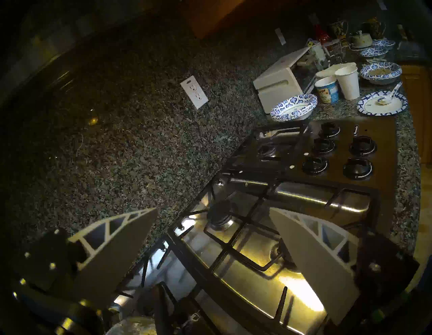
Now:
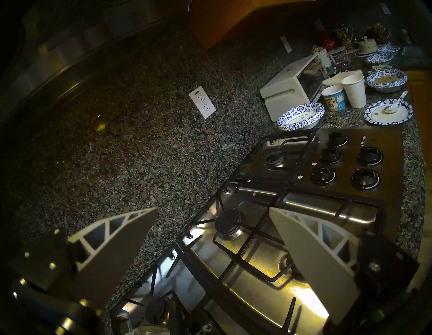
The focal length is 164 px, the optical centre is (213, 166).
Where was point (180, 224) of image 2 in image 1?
[172, 216]
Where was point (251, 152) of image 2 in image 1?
[244, 144]
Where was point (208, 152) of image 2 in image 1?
[200, 142]
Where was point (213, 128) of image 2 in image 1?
[205, 119]
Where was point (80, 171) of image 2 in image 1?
[69, 162]
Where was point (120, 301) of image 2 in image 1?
[112, 294]
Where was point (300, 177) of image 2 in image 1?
[291, 167]
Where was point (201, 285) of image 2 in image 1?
[192, 276]
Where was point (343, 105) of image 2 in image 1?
[336, 96]
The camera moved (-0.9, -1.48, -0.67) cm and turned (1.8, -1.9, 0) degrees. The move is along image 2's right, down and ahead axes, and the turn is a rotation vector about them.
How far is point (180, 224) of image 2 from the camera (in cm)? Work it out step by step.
In image 1: (172, 216)
Lens distortion: small
With the camera's turn undone = (172, 216) rotated by (-1.8, 1.9, 0) degrees = (177, 221)
Parallax in x = 177 - 180 = -3 px, too small to triangulate
Estimated depth ~ 59.3 cm
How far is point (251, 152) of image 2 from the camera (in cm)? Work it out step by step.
In image 1: (244, 144)
Lens distortion: small
With the camera's turn undone = (244, 144) rotated by (-1.8, 1.9, 0) degrees = (250, 149)
Parallax in y = 149 - 152 = -3 px, too small to triangulate
Estimated depth ~ 68.2 cm
